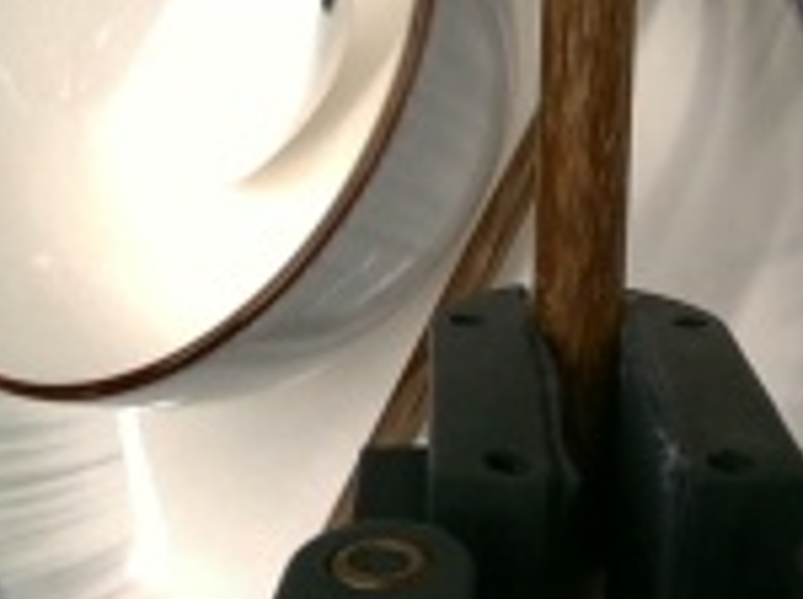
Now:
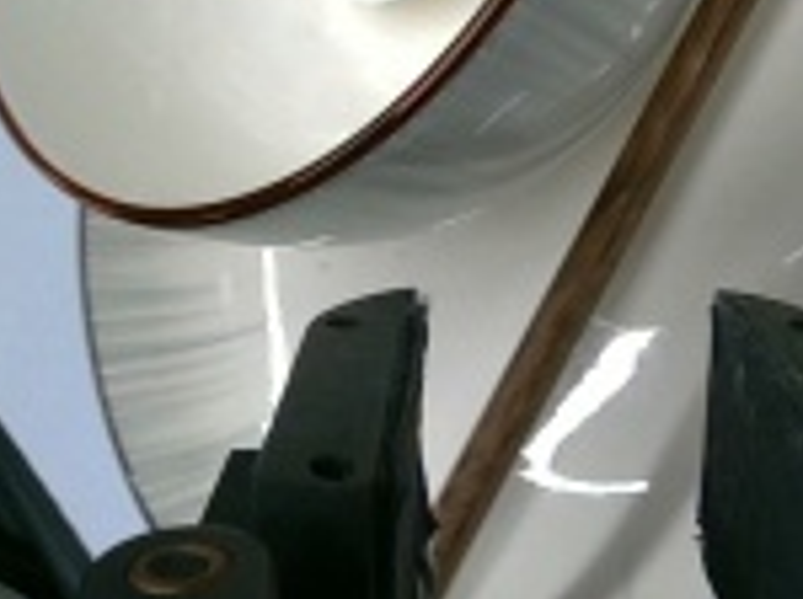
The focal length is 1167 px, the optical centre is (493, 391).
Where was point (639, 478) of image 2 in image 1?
hidden
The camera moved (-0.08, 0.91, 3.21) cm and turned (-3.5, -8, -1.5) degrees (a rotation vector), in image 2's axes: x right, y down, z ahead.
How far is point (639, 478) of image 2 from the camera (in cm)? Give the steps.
In image 1: hidden, so can't triangulate
Depth by eye ≈ 17.2 cm
